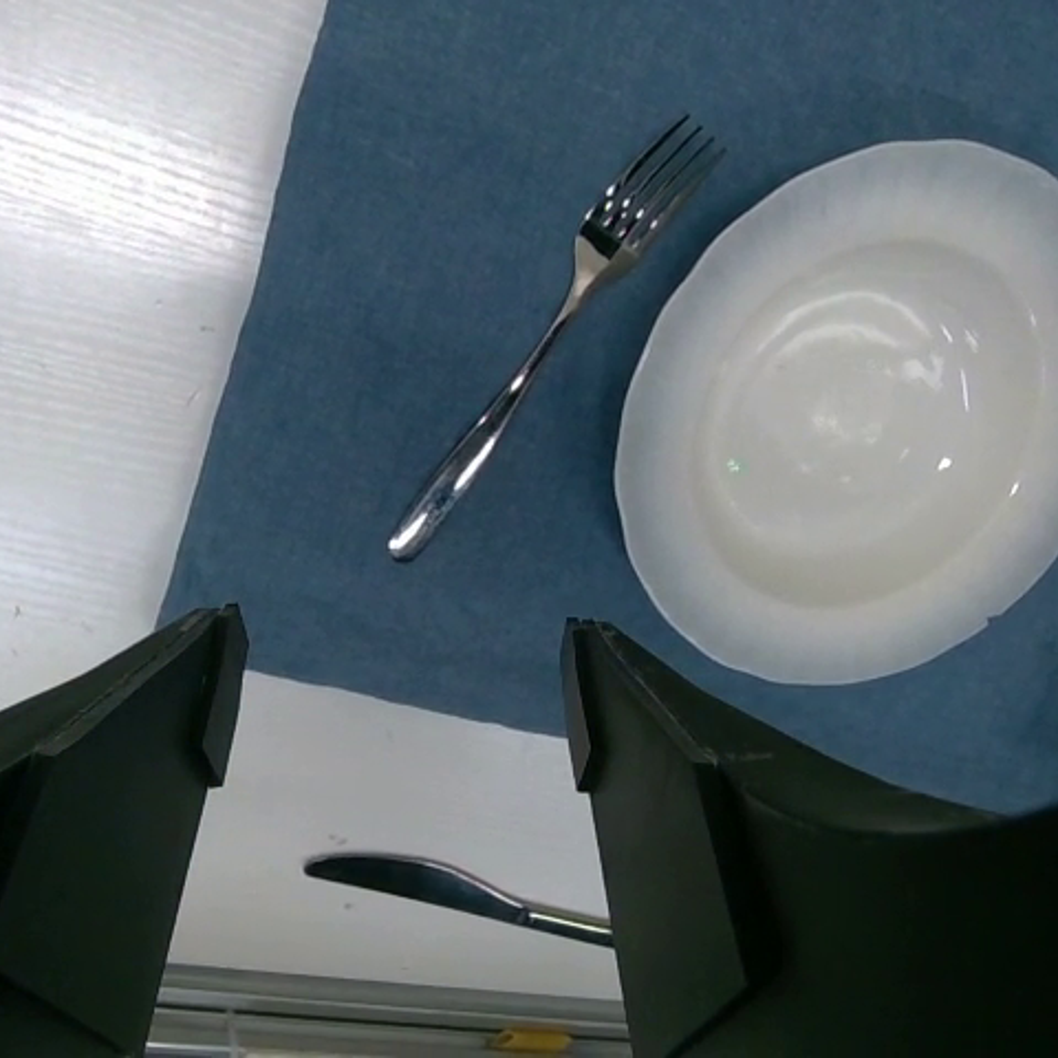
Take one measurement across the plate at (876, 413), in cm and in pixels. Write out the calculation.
True size ≈ 20.7 cm
Edges: (697, 644), (1053, 179)
Size in the image = √((1053 - 697)² + (644 - 179)²) = 586 px
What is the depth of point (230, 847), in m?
0.39
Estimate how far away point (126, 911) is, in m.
0.11
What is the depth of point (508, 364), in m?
0.33
